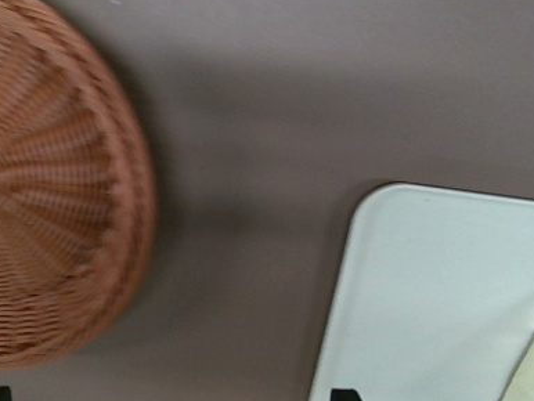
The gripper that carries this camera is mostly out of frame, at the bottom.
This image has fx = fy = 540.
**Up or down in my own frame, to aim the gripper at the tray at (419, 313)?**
The gripper should go down.

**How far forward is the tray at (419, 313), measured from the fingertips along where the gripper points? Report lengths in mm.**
259 mm ahead.

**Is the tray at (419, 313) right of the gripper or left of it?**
From what I can see, right.

